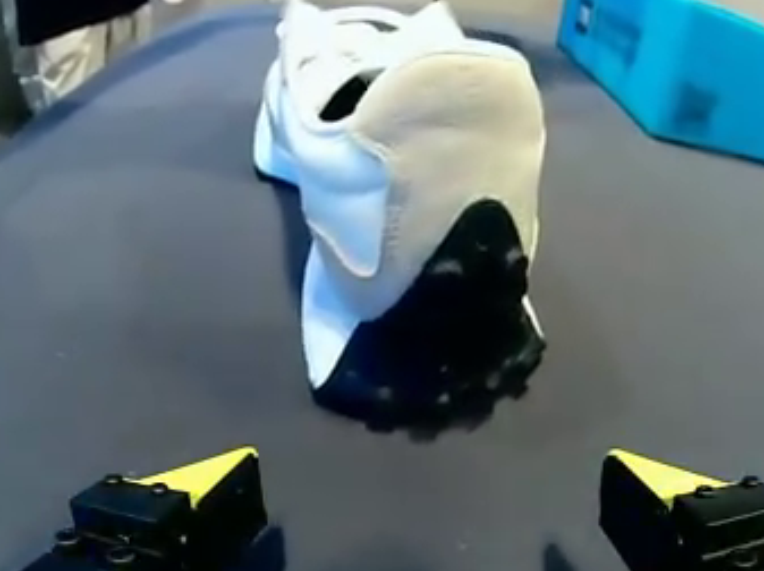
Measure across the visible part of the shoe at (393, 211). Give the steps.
True size ≈ 7.1 cm
Edges: (304, 211), (536, 211)
Size in pixels = 536 - 304 = 232 px
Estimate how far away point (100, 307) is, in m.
0.188
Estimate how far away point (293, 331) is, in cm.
19.4
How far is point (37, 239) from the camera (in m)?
0.217
